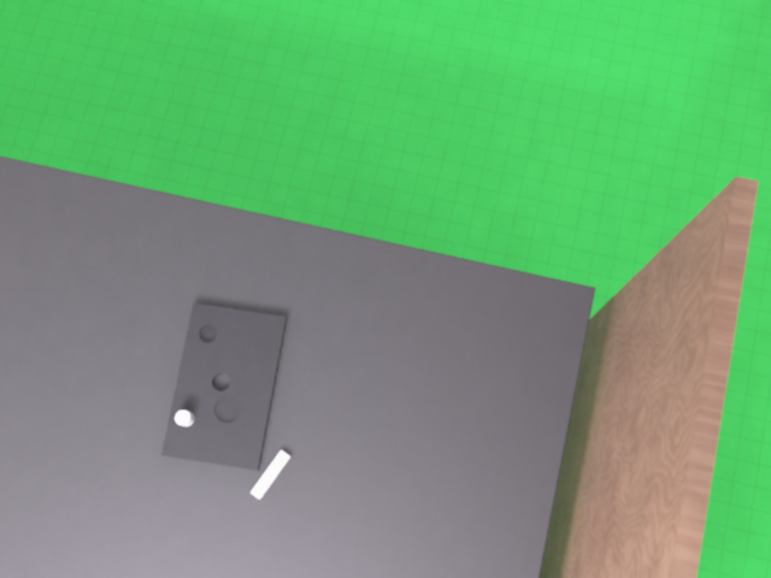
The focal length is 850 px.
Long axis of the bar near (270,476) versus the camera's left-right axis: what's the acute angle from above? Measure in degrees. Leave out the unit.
54

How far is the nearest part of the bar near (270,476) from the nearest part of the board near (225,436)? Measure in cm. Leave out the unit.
1

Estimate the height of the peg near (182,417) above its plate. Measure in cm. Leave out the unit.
2

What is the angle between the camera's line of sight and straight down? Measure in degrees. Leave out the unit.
13

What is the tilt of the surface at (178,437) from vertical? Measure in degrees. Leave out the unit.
90

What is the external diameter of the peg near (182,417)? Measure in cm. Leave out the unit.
2

